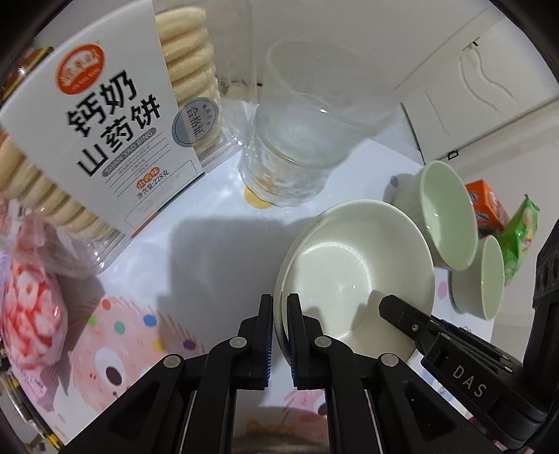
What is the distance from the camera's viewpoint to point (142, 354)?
0.140 m

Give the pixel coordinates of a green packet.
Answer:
(521, 238)

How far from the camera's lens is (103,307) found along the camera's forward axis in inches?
5.36

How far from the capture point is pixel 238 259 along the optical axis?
0.171 meters

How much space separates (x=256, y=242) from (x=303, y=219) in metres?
0.046

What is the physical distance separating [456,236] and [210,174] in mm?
283

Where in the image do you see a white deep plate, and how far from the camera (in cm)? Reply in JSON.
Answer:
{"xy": [349, 251], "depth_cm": 16.3}

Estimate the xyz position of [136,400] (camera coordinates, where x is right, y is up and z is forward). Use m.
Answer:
(-0.047, -0.050, 0.044)

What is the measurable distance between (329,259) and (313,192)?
0.058 metres

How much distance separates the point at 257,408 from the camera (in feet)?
0.516

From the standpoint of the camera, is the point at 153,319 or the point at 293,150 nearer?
the point at 293,150

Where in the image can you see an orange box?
(486, 203)

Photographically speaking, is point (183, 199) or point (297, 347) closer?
point (297, 347)

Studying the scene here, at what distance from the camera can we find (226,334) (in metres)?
0.161

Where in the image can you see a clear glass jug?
[293,140]

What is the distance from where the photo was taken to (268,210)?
0.182 m

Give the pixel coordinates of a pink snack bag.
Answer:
(31, 307)

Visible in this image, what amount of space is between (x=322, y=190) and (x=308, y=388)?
171mm

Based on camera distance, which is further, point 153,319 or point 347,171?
point 347,171

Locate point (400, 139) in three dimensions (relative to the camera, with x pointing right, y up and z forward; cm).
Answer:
(84.7, 75.2, 121.9)

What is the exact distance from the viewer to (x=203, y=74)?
0.323 feet

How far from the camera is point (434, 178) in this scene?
190mm

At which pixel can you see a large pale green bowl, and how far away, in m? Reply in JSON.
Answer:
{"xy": [447, 217], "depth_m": 0.211}
